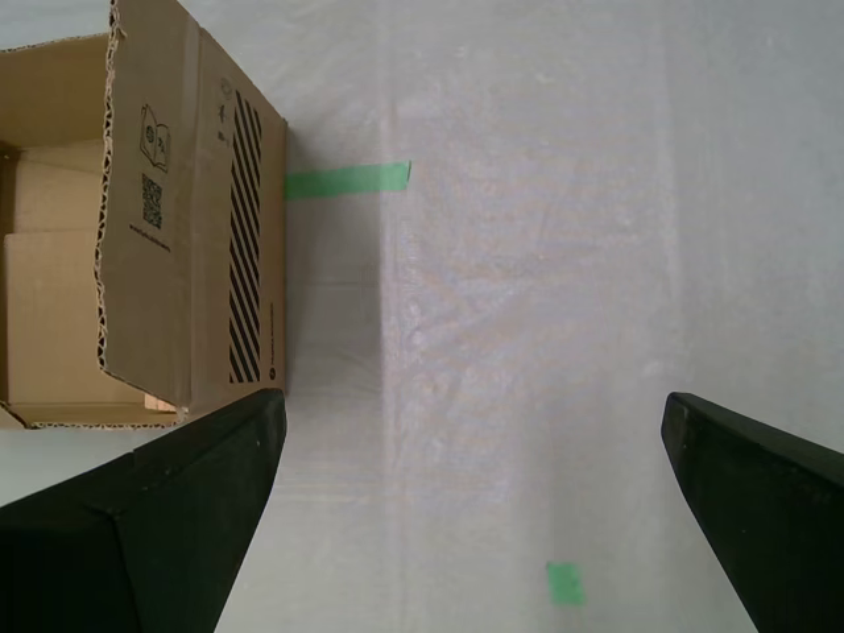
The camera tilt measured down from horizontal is 80 degrees.
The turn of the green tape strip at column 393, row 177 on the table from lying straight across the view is 2 degrees.
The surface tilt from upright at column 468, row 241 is 90 degrees.
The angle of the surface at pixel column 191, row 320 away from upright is 7 degrees.
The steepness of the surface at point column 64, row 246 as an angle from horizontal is 1 degree.
